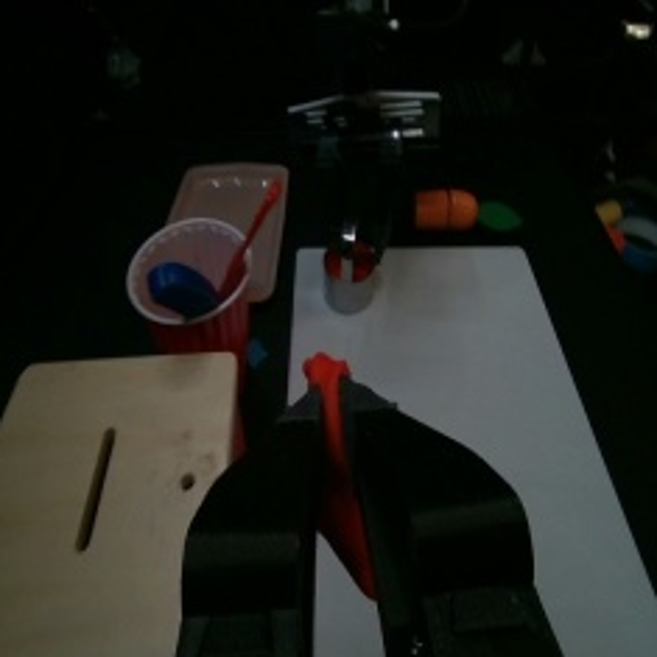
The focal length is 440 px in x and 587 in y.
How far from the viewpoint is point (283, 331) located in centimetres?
46.2

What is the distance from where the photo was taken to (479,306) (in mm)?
475

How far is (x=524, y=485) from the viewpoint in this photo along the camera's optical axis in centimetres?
35.4

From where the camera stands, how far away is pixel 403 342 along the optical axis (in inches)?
17.57

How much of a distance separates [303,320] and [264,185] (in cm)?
23.5

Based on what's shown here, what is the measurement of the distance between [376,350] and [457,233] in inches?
7.60

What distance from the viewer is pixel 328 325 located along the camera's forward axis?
0.46 meters

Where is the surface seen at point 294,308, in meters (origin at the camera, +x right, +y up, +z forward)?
(-0.037, 0.016, 0.480)

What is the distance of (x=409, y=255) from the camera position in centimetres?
53.0

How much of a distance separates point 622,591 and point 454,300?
249 mm

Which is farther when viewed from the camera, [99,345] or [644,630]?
[99,345]

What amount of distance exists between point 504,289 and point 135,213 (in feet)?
1.62

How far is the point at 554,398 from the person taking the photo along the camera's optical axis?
0.40m

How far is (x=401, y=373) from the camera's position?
0.42 meters

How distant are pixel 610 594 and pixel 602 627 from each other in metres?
0.02

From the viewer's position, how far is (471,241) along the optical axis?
543 mm

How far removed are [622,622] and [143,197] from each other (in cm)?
65.1

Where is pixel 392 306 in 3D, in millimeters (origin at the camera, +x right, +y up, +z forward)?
(70, 18, 478)

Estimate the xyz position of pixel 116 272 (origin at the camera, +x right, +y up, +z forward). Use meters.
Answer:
(-0.264, 0.052, 0.537)
